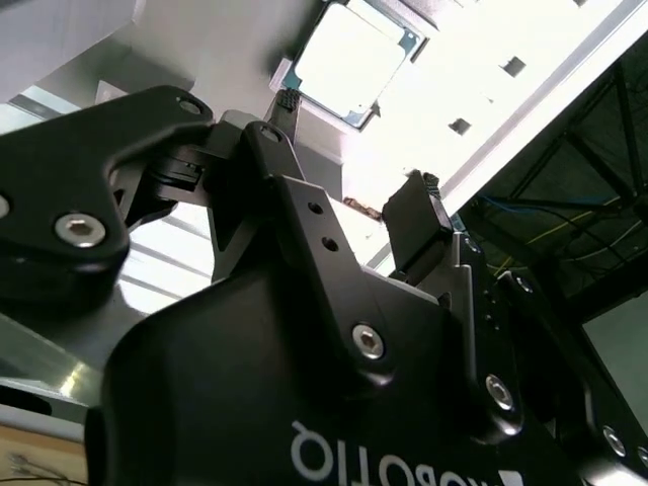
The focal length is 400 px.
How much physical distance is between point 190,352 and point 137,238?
10.39 inches

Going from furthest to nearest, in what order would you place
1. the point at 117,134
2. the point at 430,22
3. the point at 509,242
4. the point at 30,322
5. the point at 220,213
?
the point at 509,242 → the point at 430,22 → the point at 220,213 → the point at 117,134 → the point at 30,322

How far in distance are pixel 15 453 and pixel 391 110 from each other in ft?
3.600

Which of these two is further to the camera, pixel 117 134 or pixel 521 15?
pixel 521 15

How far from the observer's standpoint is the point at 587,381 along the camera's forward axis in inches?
3.86

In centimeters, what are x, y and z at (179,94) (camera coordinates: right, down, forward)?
(-3.8, -4.0, 10.8)

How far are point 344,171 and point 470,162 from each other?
0.078m

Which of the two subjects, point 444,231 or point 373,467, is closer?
point 373,467

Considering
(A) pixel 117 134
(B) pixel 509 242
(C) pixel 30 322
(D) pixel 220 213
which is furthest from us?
(B) pixel 509 242

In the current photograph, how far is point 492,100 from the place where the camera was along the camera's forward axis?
0.224m

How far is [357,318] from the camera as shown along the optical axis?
7.3 cm

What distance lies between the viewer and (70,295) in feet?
0.202

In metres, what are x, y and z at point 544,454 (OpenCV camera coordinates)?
(0.046, 0.044, 0.083)

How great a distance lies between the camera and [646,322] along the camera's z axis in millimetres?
1042

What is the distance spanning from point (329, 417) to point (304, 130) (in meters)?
0.190

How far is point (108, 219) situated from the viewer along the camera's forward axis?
6.7 centimetres

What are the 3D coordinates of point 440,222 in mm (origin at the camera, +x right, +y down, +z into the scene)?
(41, -7, 137)

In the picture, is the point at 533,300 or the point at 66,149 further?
the point at 533,300

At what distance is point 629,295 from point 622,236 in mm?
379

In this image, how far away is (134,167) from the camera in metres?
0.088

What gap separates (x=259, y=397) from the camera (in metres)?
0.061

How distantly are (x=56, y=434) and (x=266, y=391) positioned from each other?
1.070 m

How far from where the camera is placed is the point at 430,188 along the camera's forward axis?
0.153 metres
